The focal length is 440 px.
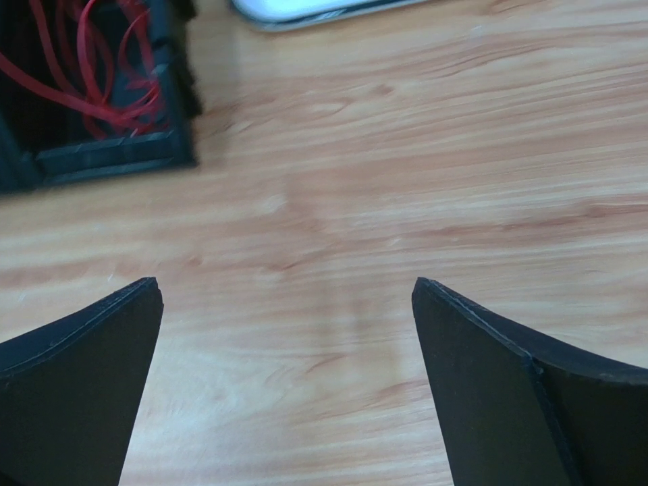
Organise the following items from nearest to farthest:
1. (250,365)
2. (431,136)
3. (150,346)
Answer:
(150,346)
(250,365)
(431,136)

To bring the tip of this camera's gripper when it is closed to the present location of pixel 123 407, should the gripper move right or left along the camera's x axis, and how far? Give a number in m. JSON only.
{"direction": "left", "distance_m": 0.041}

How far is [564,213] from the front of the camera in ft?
0.956

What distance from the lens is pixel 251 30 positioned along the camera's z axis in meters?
0.338

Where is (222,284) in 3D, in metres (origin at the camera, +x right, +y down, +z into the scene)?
(-0.069, 0.028, 0.291)

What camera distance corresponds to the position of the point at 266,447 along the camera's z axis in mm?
266

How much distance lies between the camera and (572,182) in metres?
0.296

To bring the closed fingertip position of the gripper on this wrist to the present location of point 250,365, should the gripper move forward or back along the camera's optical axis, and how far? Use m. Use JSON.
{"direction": "forward", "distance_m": 0.129}

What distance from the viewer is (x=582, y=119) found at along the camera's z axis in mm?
306

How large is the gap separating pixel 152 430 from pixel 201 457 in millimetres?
37

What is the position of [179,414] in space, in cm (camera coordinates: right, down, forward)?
(-9.3, 11.0, 27.2)

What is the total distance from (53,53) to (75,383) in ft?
1.036

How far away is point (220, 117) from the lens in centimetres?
32.1

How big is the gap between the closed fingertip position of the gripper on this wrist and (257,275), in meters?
0.146

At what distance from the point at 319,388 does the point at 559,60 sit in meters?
0.280

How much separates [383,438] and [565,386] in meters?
0.216

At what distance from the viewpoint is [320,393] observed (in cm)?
27.2

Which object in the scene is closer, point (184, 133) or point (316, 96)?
point (184, 133)

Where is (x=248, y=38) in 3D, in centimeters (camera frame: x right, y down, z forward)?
(-6.0, -16.1, 33.6)

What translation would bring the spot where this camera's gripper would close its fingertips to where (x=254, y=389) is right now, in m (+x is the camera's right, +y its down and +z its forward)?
(-0.031, 0.077, 0.125)

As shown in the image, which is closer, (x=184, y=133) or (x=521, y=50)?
(x=184, y=133)

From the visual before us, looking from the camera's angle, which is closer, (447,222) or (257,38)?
(447,222)

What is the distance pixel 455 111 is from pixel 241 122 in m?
0.154

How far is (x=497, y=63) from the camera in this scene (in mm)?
320

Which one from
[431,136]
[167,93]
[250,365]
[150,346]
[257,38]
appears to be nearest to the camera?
[150,346]

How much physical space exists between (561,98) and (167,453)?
0.353 m

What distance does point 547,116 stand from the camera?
1.011 feet
